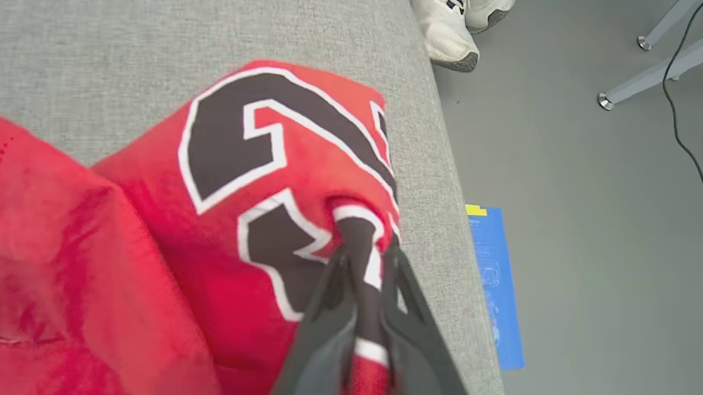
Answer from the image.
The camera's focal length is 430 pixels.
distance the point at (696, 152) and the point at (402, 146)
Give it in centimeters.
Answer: 101.8 cm.
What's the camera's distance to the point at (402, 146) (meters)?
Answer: 0.271 m.
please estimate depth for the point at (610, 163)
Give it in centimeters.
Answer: 90.5 cm.
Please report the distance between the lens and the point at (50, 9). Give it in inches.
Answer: 9.0 in.
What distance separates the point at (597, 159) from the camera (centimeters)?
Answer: 89.1 cm.
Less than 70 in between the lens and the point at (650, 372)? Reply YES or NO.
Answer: YES.
